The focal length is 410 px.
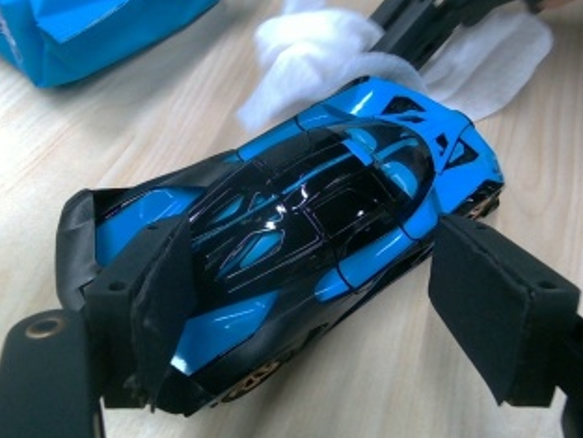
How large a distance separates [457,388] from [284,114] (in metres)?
0.12

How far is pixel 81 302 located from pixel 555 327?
8.9cm

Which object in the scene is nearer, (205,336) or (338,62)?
(205,336)

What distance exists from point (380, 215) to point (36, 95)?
16.0cm

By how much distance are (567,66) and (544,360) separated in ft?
0.63

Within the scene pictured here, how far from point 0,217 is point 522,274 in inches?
6.38

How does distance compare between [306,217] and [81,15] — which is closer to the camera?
[306,217]

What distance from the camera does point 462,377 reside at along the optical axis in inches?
4.80

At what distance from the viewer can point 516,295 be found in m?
0.07

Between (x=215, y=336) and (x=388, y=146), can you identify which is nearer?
(x=215, y=336)

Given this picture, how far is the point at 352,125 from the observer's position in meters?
0.14

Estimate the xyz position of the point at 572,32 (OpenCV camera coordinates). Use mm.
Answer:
(151, -100, 222)

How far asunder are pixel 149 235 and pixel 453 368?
0.322ft

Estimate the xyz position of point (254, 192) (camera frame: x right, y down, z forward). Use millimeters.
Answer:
(-11, -7, 114)

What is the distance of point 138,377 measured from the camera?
0.06m

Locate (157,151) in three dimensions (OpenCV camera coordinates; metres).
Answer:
(-0.055, -0.027, 0.162)

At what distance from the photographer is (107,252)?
0.09 m

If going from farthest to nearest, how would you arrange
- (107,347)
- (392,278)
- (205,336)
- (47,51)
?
(47,51), (392,278), (205,336), (107,347)

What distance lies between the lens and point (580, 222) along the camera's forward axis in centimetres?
15.5

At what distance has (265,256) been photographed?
10.7 centimetres

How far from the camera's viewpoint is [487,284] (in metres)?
0.08

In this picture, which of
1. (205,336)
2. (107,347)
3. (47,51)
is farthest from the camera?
(47,51)

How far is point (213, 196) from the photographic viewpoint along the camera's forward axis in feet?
0.37
